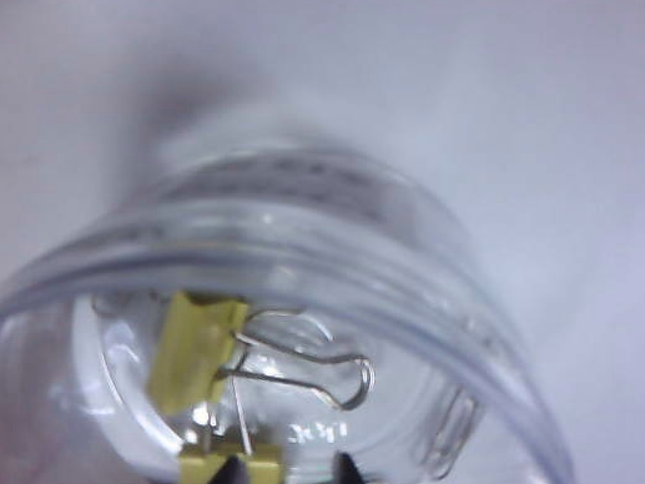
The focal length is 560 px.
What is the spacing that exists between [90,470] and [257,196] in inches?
3.11

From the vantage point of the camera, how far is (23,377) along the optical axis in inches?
5.20

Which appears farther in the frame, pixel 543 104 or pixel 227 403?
pixel 227 403

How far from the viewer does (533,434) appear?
13.5cm

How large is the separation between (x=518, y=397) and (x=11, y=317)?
0.381 feet

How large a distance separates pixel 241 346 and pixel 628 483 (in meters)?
0.10

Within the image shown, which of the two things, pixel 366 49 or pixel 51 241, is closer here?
pixel 366 49

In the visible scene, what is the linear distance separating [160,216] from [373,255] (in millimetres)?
46

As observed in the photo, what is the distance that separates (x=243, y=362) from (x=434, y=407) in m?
0.05

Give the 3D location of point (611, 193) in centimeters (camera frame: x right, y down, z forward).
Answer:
(5.9, -1.0, 11.4)

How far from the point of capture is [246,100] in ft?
0.38

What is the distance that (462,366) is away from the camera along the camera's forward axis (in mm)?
125

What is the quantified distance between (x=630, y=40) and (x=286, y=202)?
7.3 cm

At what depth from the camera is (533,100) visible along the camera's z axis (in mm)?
110

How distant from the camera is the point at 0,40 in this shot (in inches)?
4.68

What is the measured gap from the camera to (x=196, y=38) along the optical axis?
0.11 metres

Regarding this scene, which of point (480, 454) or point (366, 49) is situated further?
point (480, 454)

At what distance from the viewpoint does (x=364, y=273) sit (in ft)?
0.39

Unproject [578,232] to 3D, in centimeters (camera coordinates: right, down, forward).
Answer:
(5.4, -0.2, 11.8)

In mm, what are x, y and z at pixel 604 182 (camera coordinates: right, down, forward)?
(58, -12, 114)

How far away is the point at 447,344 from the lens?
0.12 metres
